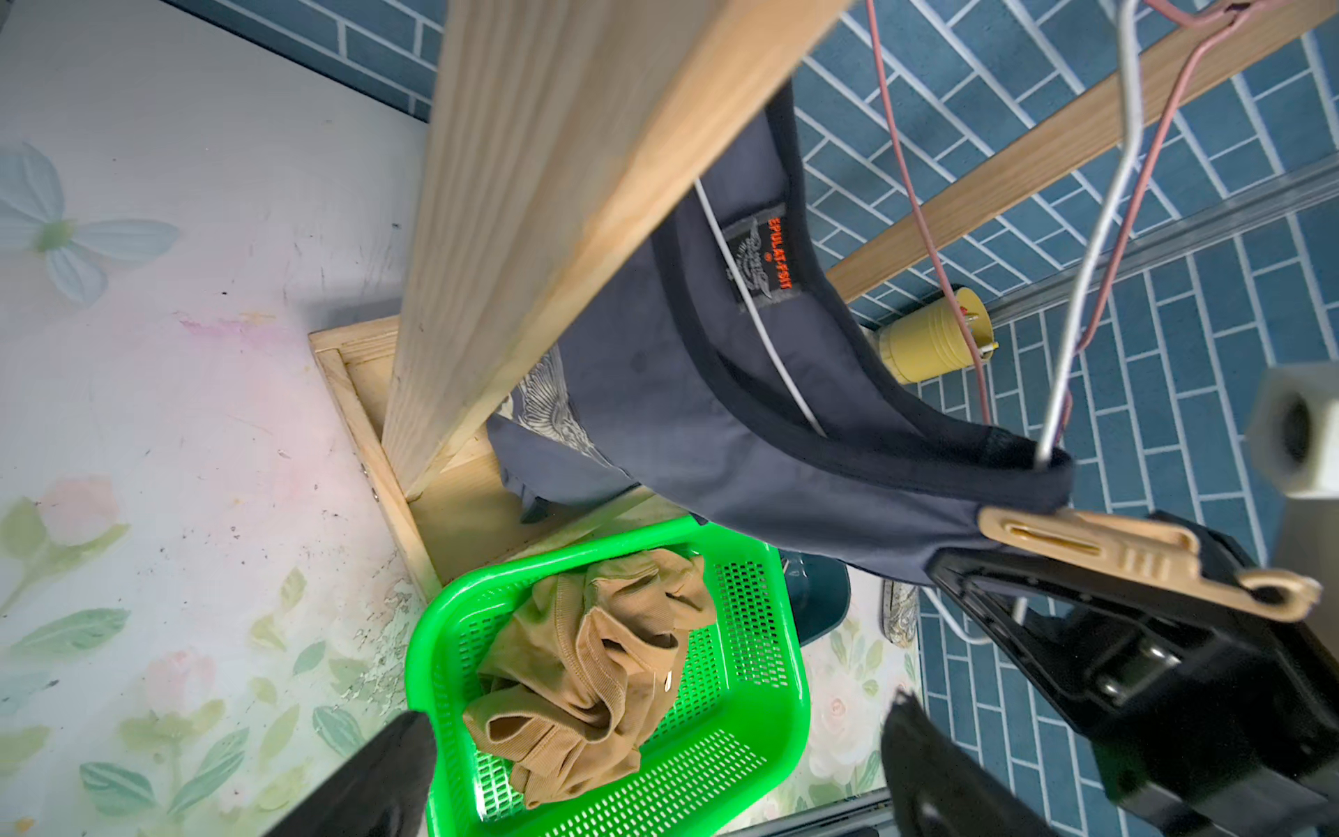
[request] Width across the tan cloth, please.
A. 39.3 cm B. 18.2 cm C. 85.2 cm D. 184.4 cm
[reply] B.
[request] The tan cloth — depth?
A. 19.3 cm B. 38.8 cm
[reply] B.
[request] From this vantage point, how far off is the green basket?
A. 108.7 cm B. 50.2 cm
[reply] B.
